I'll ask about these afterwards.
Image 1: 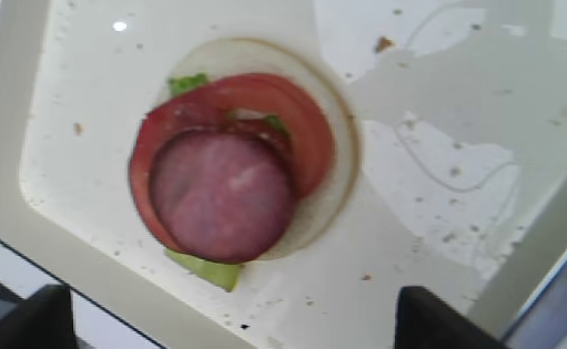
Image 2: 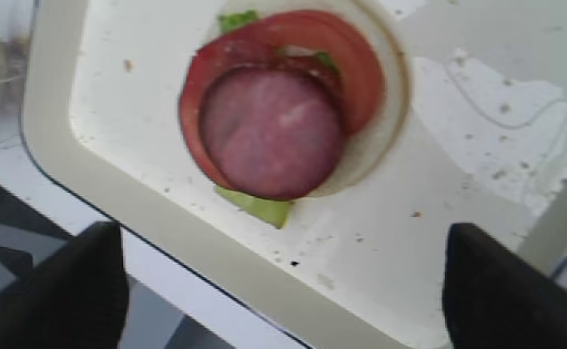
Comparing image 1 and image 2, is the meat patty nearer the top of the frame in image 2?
yes
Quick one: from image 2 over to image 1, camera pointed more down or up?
up
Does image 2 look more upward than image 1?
no
